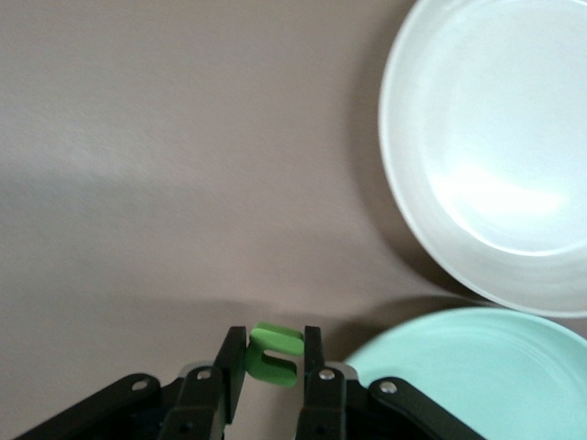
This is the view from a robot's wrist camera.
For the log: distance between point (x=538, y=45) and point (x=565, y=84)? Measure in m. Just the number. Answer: 0.03
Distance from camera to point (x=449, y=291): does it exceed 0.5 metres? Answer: no
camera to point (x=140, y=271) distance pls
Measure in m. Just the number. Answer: 0.20
